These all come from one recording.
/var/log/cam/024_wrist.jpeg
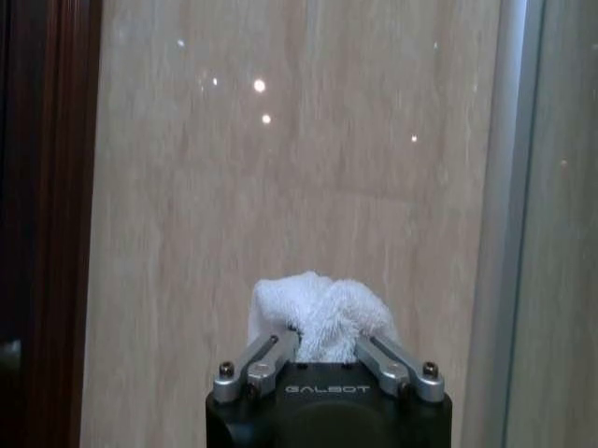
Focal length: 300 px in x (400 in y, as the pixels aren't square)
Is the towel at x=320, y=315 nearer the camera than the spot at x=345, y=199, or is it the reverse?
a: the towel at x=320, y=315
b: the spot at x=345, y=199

a: the towel at x=320, y=315

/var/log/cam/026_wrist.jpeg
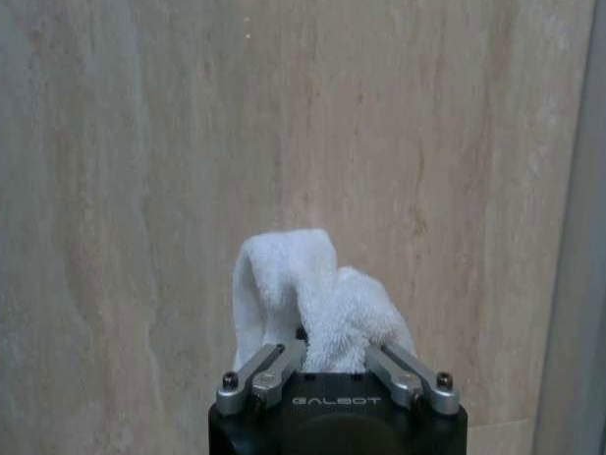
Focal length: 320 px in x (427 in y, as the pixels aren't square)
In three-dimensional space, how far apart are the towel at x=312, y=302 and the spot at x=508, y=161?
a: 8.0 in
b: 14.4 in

a: 8.0 in

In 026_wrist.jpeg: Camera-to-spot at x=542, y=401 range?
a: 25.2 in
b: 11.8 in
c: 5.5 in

b: 11.8 in

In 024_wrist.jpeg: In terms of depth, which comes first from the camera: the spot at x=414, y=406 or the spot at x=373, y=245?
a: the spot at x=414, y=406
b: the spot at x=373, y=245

a: the spot at x=414, y=406

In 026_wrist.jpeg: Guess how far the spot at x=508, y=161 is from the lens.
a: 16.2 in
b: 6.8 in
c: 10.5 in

c: 10.5 in

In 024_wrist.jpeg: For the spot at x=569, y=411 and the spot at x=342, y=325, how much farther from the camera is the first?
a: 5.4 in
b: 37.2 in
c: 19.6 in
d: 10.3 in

d: 10.3 in

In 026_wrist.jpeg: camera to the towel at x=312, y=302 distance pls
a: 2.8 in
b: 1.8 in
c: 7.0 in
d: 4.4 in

c: 7.0 in

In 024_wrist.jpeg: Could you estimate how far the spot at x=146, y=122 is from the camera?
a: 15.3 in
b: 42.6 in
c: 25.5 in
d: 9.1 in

a: 15.3 in

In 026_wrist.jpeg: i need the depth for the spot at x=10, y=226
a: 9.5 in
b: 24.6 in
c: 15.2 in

a: 9.5 in

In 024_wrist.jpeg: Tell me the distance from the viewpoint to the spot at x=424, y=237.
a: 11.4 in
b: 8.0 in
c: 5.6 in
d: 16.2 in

d: 16.2 in

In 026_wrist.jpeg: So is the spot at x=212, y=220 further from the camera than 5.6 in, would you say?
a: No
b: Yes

b: Yes

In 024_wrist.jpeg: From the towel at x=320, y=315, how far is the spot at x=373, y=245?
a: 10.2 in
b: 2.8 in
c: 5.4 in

a: 10.2 in

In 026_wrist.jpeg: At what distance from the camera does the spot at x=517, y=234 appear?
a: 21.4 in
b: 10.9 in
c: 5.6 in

b: 10.9 in

